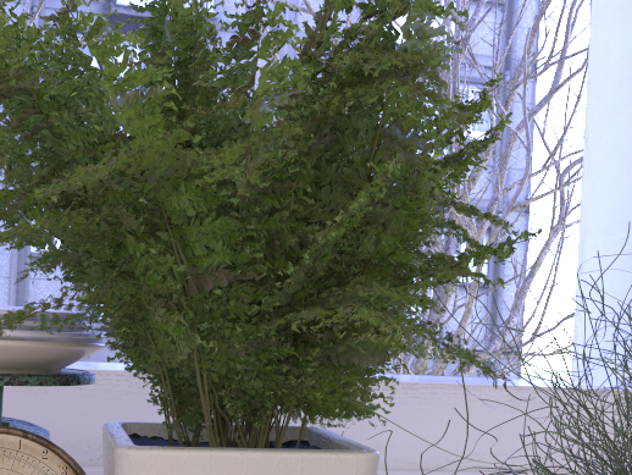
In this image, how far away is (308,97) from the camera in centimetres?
65

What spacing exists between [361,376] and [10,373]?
24 centimetres

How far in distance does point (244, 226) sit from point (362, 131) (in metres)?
0.10

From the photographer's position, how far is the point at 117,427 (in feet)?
2.40

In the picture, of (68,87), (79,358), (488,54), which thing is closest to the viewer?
(68,87)

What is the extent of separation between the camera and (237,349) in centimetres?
67

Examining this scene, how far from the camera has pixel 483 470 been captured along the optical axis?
1346 mm

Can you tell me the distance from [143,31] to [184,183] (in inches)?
3.9

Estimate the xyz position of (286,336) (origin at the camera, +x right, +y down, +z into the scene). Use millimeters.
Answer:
(-19, 64, 701)

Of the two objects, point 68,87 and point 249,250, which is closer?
point 68,87

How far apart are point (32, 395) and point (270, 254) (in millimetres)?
638

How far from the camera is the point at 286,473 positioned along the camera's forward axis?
648 millimetres

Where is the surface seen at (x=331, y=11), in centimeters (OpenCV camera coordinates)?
(1, -14, 67)

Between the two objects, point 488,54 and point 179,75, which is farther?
point 488,54

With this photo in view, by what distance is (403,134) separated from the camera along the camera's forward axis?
2.26 feet

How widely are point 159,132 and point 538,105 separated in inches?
96.6

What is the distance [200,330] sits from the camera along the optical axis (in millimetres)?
627

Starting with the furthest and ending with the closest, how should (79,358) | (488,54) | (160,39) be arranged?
(488,54) > (79,358) > (160,39)

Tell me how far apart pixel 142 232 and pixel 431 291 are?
425cm

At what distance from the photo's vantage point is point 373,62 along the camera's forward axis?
0.60m

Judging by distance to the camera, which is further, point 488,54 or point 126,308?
point 488,54

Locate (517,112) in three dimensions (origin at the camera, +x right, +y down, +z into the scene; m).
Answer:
(0.93, -0.57, 5.00)

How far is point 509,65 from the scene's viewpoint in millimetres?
5002
